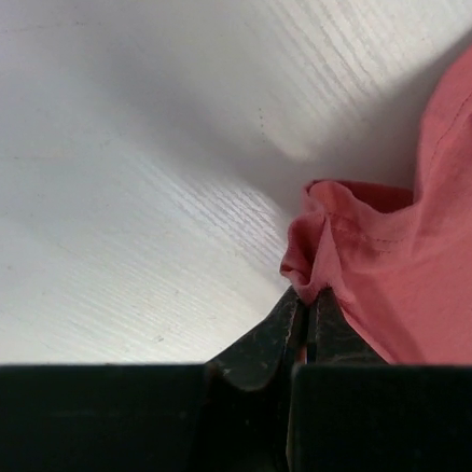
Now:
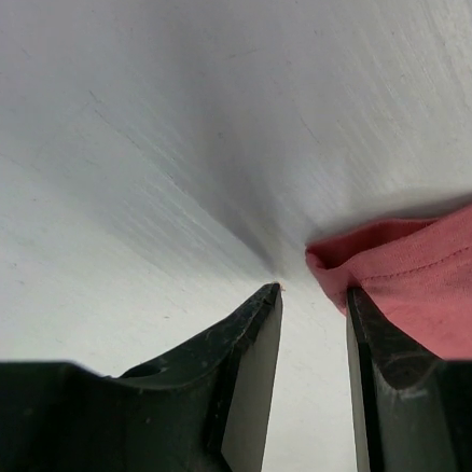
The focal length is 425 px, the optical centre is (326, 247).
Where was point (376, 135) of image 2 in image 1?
[115, 242]
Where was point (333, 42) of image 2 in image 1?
[54, 197]
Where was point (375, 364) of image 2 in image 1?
on the gripper
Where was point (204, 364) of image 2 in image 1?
on the gripper
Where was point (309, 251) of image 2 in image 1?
moved
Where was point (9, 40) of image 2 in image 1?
out of view
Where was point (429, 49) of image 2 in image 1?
[115, 187]
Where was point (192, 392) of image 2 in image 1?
on the gripper
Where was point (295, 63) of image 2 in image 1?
[37, 214]
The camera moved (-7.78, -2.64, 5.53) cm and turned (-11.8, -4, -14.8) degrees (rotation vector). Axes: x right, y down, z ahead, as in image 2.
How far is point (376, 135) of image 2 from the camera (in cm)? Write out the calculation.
In image 1: (115, 242)
Lens distortion: small
With the camera's turn undone = (115, 242) rotated by (11.8, 4, 14.8) degrees = (163, 105)
Disparity in x = 163 - 376 = -213 px
Pixels from centre = 163 - 326 = -163 px
Depth = (focal length * move right - pixels from centre * move ahead) / disparity = (425 * (-7.78) - (-163) * 5.53) / (-213) = (-3306.5 - (-901.39)) / (-213) = -2405.11 / (-213) = 11.3 cm
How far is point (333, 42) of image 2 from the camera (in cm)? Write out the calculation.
In image 1: (54, 197)
Lens distortion: small
With the camera's turn undone = (54, 197) rotated by (11.8, 4, 14.8) degrees = (112, 42)
Disparity in x = 112 - 333 = -221 px
Pixels from centre = 112 - 326 = -214 px
Depth = (focal length * move right - pixels from centre * move ahead) / disparity = (425 * (-7.78) - (-214) * 5.53) / (-221) = (-3306.5 - (-1183.42)) / (-221) = -2123.08 / (-221) = 9.6 cm
